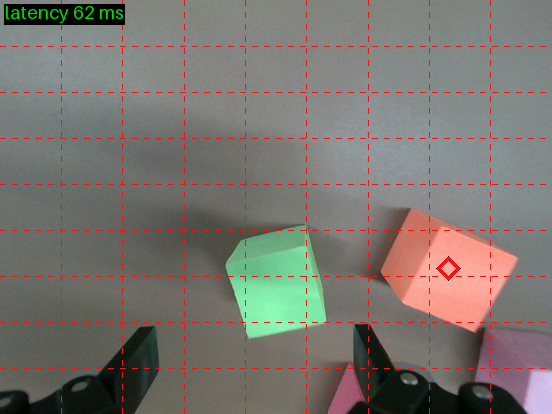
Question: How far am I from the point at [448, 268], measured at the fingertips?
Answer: Around 14.7 cm

